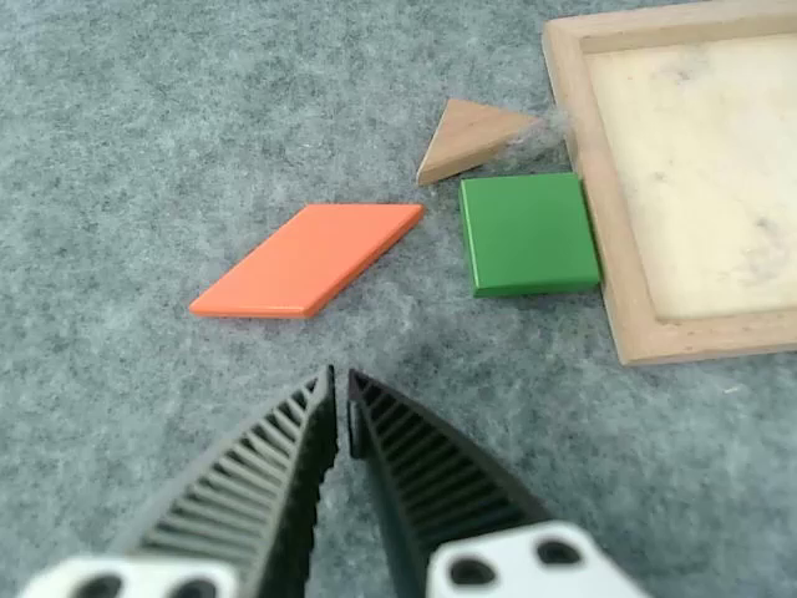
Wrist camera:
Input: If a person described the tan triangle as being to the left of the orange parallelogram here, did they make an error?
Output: yes
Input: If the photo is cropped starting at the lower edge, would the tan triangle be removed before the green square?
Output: no
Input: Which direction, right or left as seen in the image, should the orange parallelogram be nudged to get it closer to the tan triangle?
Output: right
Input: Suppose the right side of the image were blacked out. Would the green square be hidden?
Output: yes
